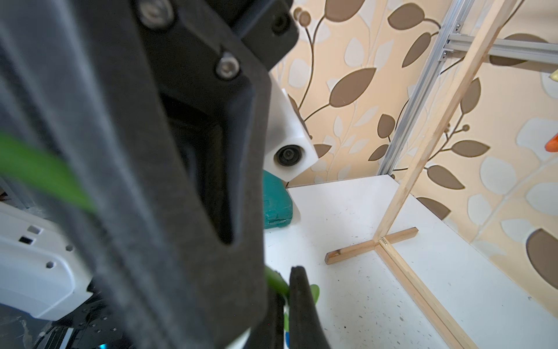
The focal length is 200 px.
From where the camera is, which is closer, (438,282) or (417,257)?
(438,282)

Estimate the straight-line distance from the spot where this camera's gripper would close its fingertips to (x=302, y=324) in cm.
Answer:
3.0

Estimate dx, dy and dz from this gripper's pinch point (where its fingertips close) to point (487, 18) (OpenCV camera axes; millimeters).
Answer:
(257, -230, 150)

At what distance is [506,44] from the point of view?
43.5 cm

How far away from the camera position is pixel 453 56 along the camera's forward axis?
1.796 ft

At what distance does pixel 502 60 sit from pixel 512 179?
0.856ft

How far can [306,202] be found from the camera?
0.571 meters

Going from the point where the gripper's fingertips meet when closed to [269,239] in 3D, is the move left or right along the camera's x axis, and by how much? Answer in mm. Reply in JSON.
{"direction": "left", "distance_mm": 34}

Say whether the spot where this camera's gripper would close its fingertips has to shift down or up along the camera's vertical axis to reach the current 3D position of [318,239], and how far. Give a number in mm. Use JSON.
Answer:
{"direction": "down", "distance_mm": 104}

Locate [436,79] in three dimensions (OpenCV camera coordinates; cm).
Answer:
(46.3, -25.8, 59.2)

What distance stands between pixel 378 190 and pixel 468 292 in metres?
0.311

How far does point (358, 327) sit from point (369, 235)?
21.0 centimetres

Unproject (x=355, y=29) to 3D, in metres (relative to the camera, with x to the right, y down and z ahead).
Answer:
(0.176, -0.322, 0.476)

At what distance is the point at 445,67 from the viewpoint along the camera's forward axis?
1.861 feet

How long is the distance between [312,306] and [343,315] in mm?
350

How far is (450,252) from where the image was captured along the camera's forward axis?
0.484 meters

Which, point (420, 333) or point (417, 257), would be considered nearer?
point (420, 333)

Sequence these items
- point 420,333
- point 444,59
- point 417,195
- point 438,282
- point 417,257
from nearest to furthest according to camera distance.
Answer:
point 420,333 < point 438,282 < point 417,257 < point 444,59 < point 417,195

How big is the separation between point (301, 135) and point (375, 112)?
1.956ft

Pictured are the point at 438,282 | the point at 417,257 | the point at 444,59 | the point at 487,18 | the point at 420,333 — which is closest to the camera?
the point at 487,18

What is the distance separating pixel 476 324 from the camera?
36.1 centimetres

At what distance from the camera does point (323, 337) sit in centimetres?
6.3

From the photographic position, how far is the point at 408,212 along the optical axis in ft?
1.911

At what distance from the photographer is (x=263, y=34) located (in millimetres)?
76

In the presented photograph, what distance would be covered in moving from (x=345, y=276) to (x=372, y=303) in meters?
0.060

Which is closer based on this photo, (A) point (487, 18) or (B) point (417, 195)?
(A) point (487, 18)

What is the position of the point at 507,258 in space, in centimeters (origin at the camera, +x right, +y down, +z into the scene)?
(52.3, 19.1, 45.4)
